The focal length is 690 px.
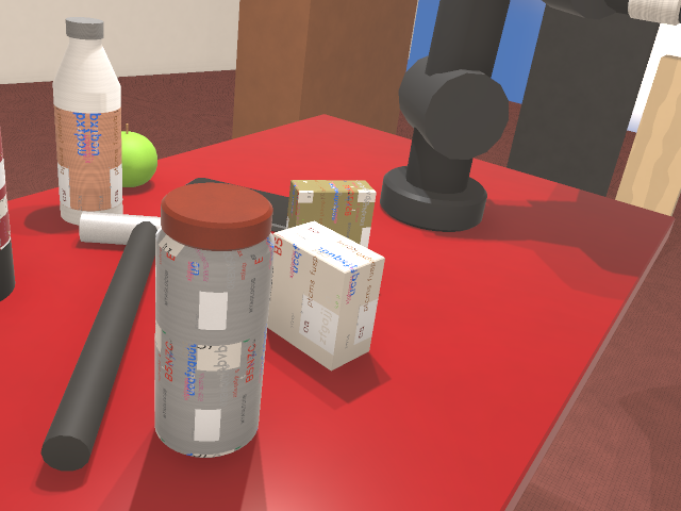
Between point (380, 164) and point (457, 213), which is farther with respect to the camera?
point (380, 164)

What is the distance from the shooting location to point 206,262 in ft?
1.08

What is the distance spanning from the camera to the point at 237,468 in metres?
0.39

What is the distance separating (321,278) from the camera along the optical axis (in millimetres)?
461

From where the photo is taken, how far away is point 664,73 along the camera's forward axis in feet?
7.81

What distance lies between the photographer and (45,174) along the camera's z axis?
268.0 centimetres

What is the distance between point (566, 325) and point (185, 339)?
35.2 centimetres

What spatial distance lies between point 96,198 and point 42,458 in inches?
11.89

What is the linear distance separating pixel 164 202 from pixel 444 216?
1.375 ft

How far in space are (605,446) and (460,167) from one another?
1170mm

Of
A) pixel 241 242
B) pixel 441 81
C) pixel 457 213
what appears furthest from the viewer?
pixel 457 213

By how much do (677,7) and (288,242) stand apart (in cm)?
61.0

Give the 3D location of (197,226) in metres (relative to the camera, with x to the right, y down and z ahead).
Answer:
(-0.067, -0.014, 0.323)

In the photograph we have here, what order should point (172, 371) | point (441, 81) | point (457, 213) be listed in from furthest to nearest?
point (457, 213), point (441, 81), point (172, 371)

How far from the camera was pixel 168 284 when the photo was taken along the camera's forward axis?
342 millimetres

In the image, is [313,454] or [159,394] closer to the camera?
[159,394]

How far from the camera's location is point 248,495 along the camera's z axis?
1.213 feet

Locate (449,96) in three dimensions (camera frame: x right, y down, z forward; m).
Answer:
(0.105, -0.153, 0.662)

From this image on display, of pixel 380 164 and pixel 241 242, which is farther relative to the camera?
pixel 380 164

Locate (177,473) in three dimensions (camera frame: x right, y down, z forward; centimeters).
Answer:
(-8.9, 11.9, 37.8)

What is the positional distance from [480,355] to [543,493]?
1.08 m

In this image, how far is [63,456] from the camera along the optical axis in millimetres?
363

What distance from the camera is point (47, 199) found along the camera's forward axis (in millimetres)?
673
